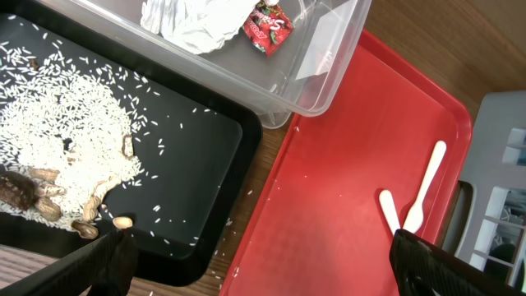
Forward gap along the approach axis between gripper tips and the white spoon at x=415, y=215? A rough figure will do. Spell it out. twenty-four centimetres
Does aligning the hand with the red tray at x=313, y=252 involve moving right? Yes or no? yes
How much further along its pointing direction must the tool tip go to reach the level of the red tray? A rough figure will do. Spell it out. eighteen centimetres
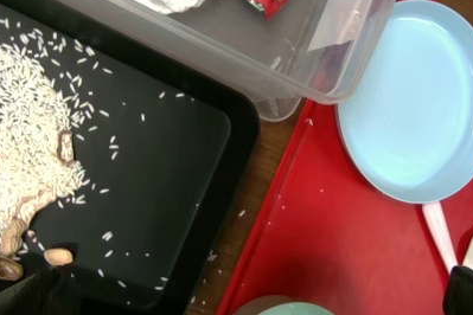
Forward gap along the approach axis between gripper tips and the red tray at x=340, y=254? A rough figure will do. Spell it out. twenty centimetres
Does aligning the hand with the red tray involve moving right? Yes or no? yes
How much further along its pointing direction must the tool tip go to reach the level of the pale blue plate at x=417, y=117? A rough figure will do. Spell it out. twenty-seven centimetres
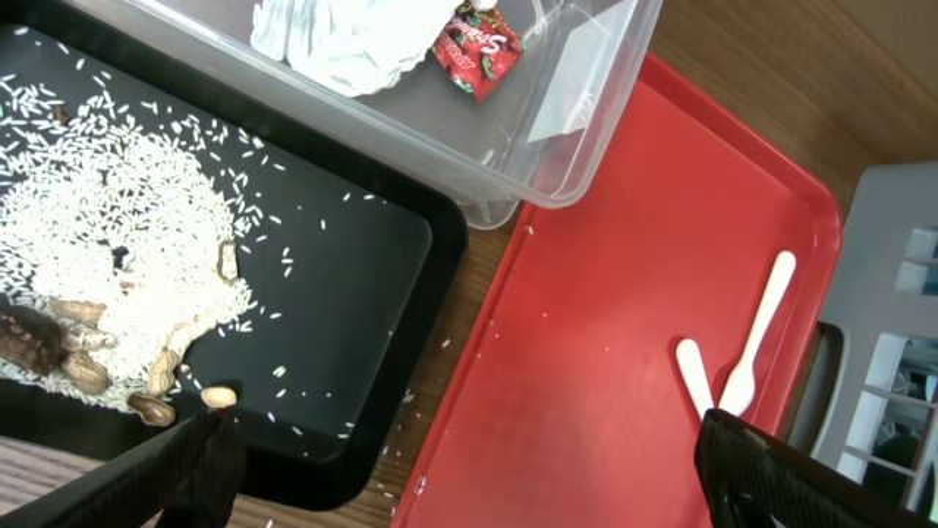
Forward gap along the approach axis between gripper tips and the red tray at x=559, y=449? A rough figure will do. Spell it out. eighteen centimetres
Does aligning the hand with the white spoon at x=740, y=383 involve moving right? Yes or no? yes
How much further along its pointing direction must the tool tip go to reach the level of the white spoon at x=740, y=383? A rough figure will do. Spell it out. twenty-four centimetres
